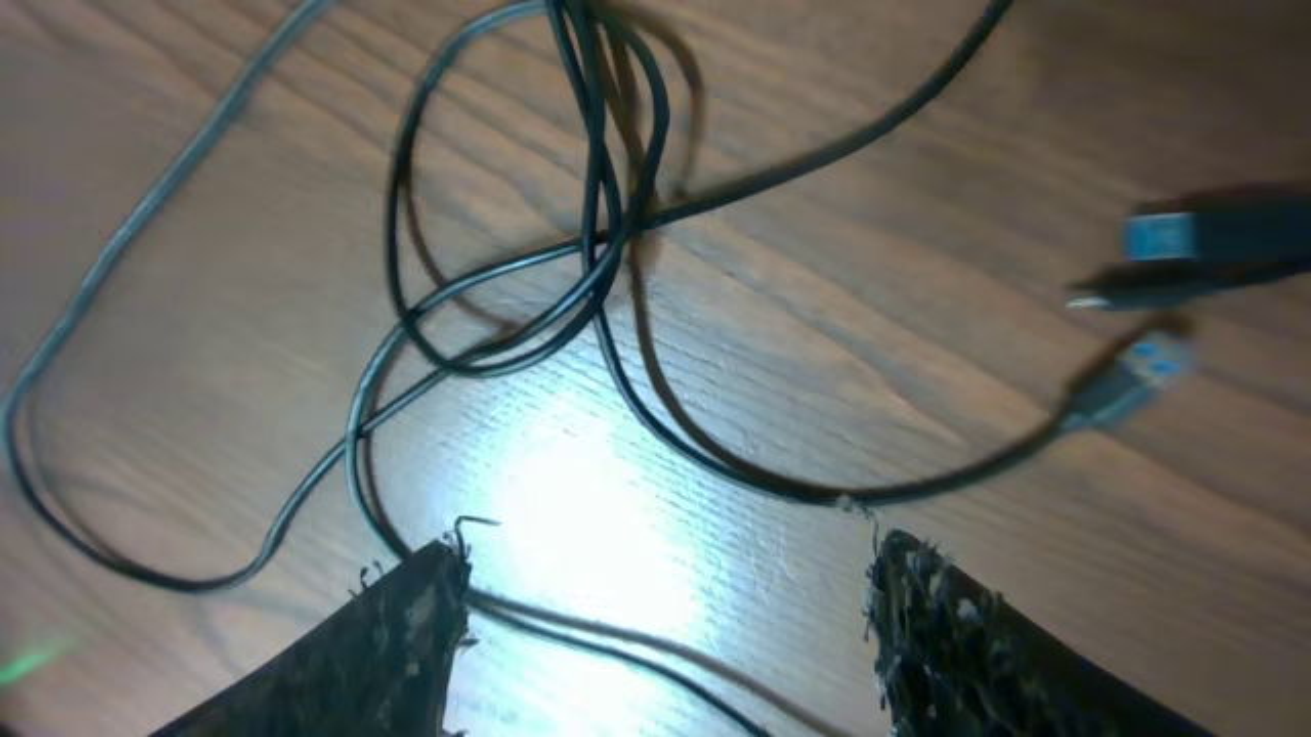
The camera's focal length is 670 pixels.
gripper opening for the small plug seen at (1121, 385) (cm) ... 1.6
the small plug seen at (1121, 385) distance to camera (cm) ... 19.3
